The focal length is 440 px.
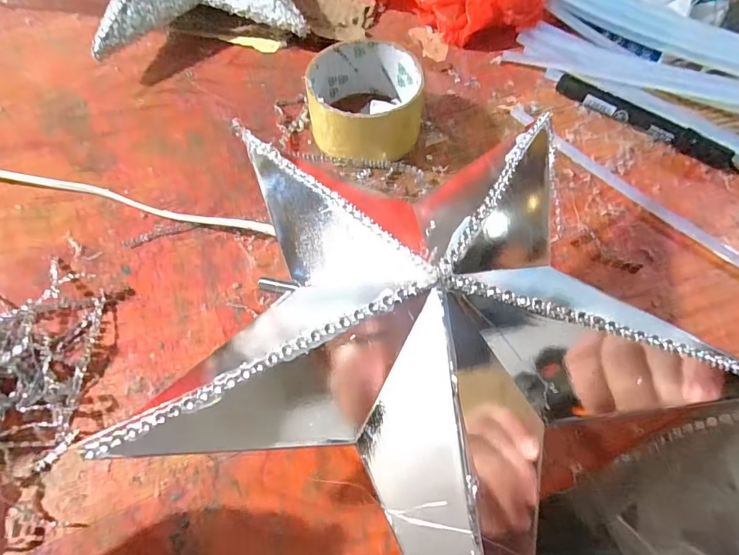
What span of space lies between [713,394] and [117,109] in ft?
1.40

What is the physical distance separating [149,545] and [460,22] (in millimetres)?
429

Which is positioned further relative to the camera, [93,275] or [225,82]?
[225,82]

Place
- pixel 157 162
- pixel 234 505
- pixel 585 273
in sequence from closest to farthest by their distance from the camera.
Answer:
1. pixel 234 505
2. pixel 585 273
3. pixel 157 162

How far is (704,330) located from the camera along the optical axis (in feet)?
0.85

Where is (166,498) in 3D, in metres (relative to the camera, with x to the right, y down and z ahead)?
(-0.100, 0.108, 0.216)

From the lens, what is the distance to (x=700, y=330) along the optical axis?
0.26 meters

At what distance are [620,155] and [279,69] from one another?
28.0 centimetres

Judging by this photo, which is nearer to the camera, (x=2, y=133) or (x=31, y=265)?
(x=31, y=265)

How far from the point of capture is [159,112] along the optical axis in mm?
351

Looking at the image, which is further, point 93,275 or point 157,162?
point 157,162

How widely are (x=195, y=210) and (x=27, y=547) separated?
0.654 ft

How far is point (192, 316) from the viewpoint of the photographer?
0.863ft

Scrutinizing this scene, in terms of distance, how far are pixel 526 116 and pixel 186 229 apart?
0.27 meters

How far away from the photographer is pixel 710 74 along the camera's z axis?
1.164 ft

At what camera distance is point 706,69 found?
35.6cm

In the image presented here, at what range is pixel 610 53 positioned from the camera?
379 millimetres

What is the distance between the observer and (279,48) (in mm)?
388

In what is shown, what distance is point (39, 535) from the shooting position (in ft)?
0.68

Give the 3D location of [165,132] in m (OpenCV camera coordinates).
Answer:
(-0.158, -0.112, 0.340)

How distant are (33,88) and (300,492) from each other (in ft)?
1.28

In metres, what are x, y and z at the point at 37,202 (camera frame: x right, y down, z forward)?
(-0.231, -0.052, 0.306)

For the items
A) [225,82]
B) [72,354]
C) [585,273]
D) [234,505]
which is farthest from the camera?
[225,82]
